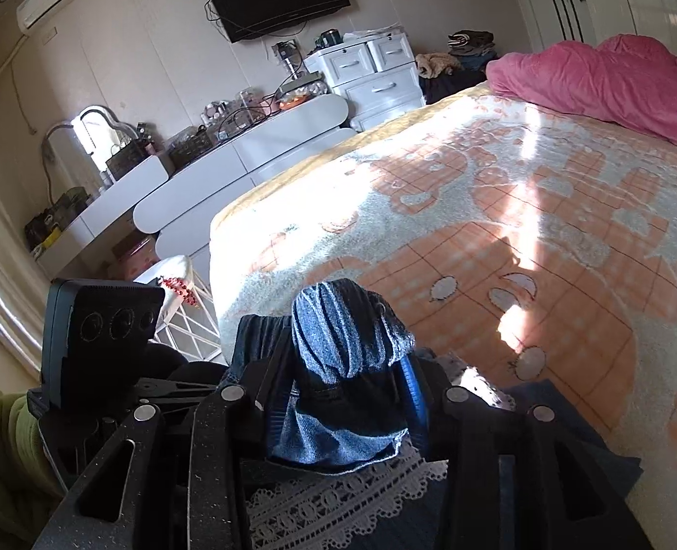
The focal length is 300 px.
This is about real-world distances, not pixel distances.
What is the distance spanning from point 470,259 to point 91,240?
156.8 cm

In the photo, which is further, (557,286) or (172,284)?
(172,284)

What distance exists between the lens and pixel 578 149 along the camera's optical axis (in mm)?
367

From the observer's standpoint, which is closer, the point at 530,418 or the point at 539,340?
the point at 530,418

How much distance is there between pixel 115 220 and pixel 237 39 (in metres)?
1.155

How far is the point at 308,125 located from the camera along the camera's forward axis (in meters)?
1.332

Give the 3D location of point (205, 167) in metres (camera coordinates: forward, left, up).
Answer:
(1.223, 0.618, 0.488)

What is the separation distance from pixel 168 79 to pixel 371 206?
157.1cm

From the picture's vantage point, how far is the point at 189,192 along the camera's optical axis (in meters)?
1.238

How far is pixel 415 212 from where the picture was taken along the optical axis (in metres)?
0.407

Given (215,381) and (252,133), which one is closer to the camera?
(215,381)

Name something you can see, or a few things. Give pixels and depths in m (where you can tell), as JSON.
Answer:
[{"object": "white stool", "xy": [175, 274], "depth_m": 0.695}, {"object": "denim", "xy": [346, 347], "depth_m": 0.102}, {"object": "pink duvet", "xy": [639, 84]}, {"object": "long white dresser", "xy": [248, 147], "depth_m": 1.269}]

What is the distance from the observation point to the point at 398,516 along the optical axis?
145mm

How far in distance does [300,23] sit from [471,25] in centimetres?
153.1

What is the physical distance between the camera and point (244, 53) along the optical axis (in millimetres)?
1297

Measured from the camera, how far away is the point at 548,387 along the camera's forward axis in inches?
6.34

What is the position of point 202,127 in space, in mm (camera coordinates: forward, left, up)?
(1369, 752, 796)

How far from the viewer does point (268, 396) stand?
0.079m
